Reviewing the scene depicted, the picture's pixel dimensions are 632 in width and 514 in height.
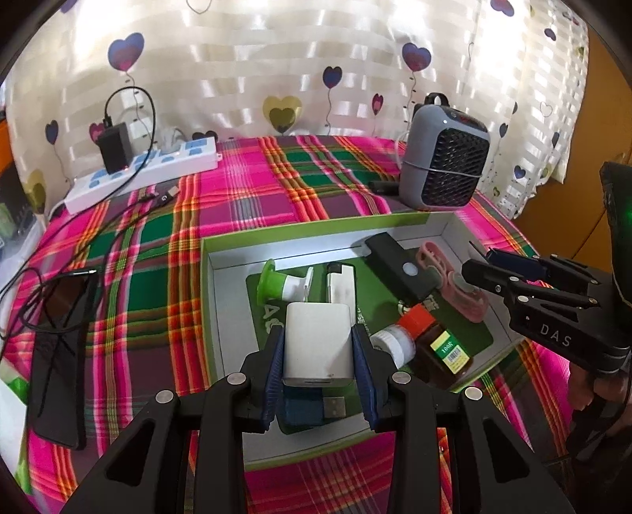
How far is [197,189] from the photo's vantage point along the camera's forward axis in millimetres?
257

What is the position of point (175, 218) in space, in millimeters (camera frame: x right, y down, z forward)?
(-146, -52, 219)

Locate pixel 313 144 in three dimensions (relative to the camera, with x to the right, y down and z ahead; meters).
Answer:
(-0.004, -0.212, 0.381)

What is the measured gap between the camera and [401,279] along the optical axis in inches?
6.76

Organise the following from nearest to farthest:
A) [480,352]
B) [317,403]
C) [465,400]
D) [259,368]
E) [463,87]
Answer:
[465,400] → [259,368] → [317,403] → [480,352] → [463,87]

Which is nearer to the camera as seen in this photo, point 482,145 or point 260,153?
point 482,145

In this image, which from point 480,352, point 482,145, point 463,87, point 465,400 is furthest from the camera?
point 463,87

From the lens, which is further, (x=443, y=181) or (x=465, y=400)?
(x=443, y=181)

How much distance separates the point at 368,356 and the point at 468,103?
642 mm

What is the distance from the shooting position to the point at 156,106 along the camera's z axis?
26.0 centimetres

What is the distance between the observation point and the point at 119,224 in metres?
0.209

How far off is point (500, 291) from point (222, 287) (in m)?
0.200

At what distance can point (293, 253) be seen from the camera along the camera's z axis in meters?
0.196

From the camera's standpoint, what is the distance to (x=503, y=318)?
0.176 metres

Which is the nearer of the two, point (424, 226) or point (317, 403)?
point (317, 403)

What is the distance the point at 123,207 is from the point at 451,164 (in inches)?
15.53

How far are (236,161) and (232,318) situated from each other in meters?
0.249

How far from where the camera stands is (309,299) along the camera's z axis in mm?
175

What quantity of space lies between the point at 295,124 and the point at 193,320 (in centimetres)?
38.2

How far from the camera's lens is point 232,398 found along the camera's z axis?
0.066 meters

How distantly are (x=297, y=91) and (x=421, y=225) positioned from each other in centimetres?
31.4

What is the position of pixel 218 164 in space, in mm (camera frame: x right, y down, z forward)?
(-139, -149, 306)

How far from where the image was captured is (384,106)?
40.3 cm
